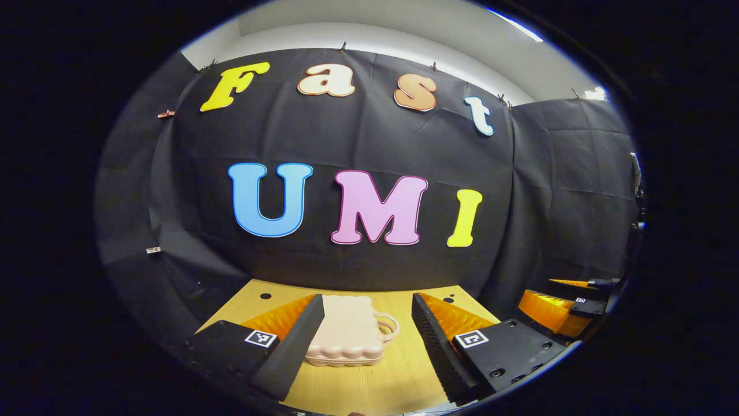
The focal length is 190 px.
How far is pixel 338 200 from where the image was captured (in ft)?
2.19

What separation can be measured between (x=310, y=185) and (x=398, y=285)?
63.5 centimetres

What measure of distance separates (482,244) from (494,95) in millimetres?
1008

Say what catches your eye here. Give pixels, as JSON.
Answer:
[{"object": "pink suitcase", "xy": [347, 337]}, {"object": "wooden table", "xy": [398, 382]}]

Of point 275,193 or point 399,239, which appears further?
point 399,239

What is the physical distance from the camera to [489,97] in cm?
70.1

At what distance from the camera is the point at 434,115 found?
0.68m

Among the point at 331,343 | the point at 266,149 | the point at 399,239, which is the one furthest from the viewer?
the point at 399,239

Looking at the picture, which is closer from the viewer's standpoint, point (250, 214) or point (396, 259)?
point (250, 214)

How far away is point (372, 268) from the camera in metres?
0.76

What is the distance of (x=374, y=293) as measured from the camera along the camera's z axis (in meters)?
0.82

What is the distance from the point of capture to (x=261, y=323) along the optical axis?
3.35 inches

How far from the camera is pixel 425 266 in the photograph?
0.78 m

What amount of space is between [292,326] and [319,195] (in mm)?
599

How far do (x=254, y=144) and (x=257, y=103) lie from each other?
0.727 feet

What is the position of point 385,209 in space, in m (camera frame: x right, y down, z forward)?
(0.064, -0.013, 0.692)

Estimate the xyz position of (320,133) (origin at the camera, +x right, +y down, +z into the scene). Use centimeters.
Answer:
(-18.4, -33.6, 62.0)

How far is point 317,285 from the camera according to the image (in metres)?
0.77
